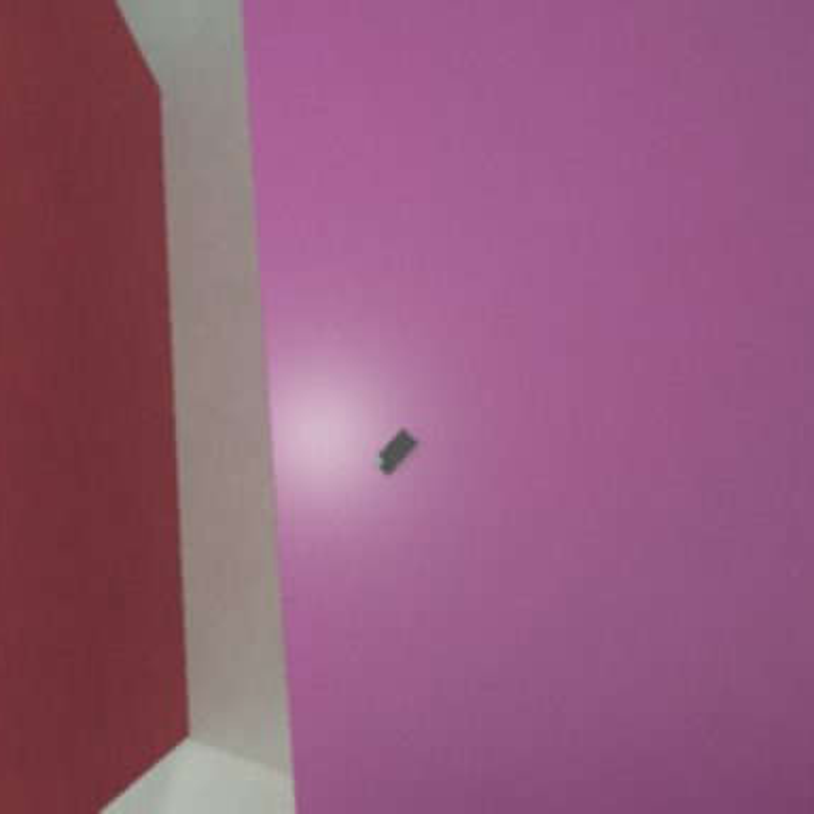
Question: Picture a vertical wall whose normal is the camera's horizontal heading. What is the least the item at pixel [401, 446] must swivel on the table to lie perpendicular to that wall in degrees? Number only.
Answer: 38

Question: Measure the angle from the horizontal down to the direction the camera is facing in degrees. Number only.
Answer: 79

